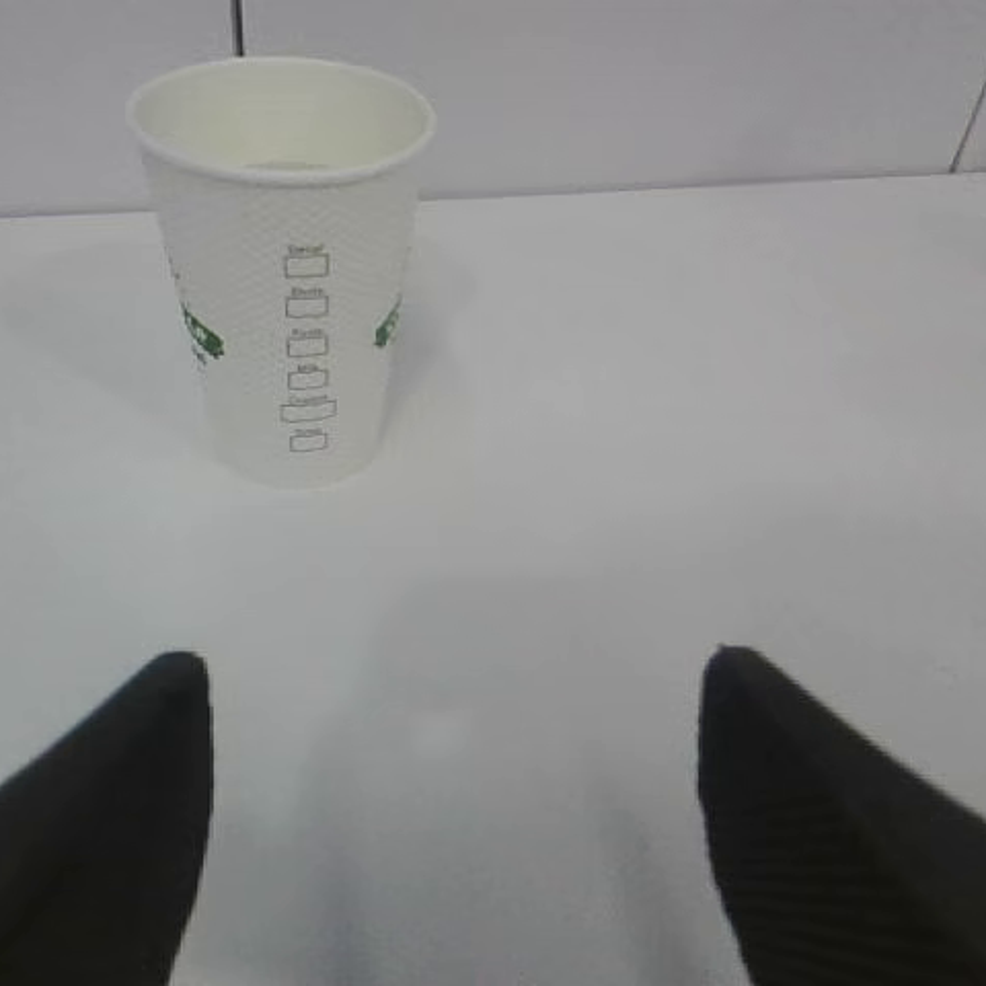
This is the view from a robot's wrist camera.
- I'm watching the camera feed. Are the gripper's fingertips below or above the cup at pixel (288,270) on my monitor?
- below
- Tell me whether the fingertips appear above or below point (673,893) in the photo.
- above
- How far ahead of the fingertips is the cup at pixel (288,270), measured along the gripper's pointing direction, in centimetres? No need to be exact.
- 17 centimetres
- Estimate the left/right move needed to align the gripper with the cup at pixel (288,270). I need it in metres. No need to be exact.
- left: 0.05 metres
